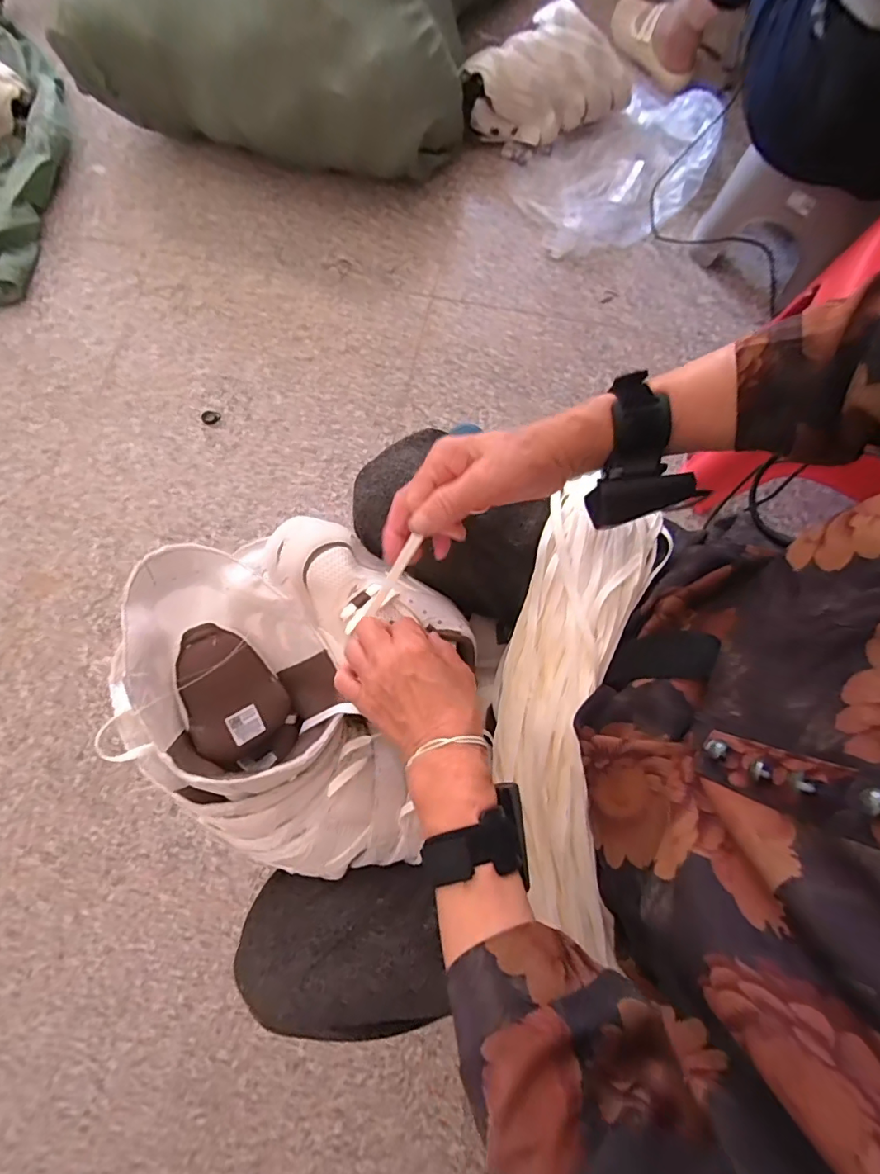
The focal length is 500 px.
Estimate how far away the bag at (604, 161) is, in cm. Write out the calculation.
Endpoints: (540, 231), (722, 104)
True size ≈ 44.0 cm
Size in the image = √((722 - 540)² + (231 - 104)²) = 222 px
Distance = focal length · true size / size in the image = 500 · 44.0 / 222 = 99.1 cm
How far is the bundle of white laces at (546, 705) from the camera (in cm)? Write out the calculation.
Endpoints: (596, 472), (536, 919)
True size ≈ 37.2 cm
Size in the image = √((596 - 536)² + (919 - 472)²) = 451 px
Distance = focal length · true size / size in the image = 500 · 37.2 / 451 = 41.2 cm
